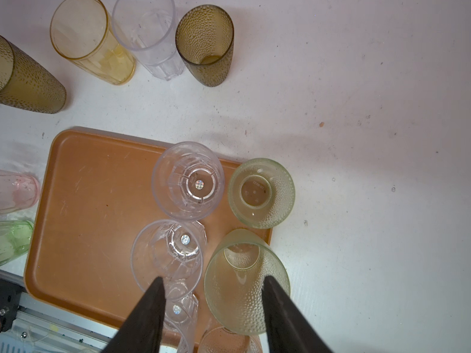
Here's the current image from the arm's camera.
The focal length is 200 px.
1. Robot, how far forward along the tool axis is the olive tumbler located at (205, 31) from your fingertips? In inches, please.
10.7
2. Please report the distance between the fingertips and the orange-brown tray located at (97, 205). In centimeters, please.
30.2
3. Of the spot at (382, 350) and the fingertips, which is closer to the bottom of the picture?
the spot at (382, 350)
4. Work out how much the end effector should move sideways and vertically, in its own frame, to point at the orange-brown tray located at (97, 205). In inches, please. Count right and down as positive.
-7.2, 4.2
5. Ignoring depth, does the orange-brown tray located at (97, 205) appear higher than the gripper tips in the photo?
yes
